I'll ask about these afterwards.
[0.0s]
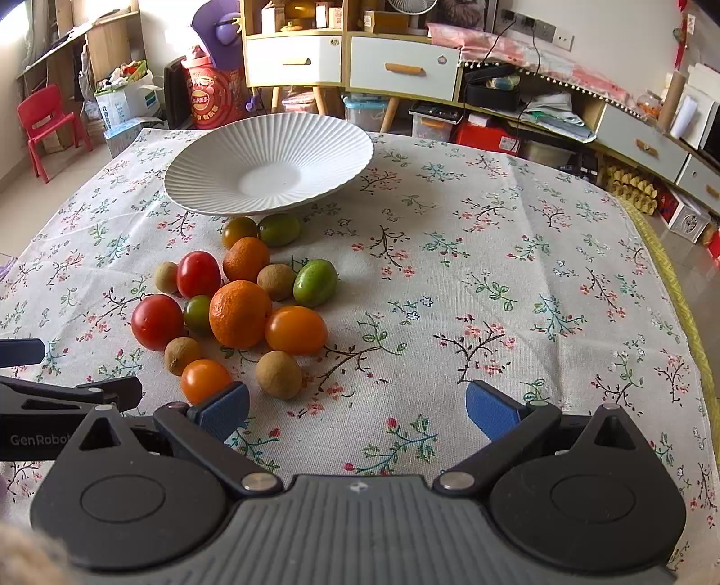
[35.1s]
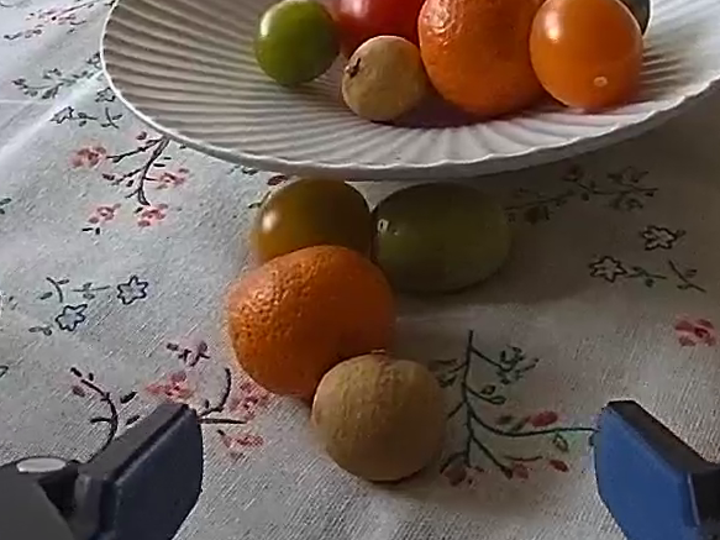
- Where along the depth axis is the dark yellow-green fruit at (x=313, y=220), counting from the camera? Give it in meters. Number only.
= 0.225
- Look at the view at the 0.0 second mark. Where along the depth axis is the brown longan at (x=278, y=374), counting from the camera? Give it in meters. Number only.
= 0.178
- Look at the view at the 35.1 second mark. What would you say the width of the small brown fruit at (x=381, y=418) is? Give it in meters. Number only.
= 0.027
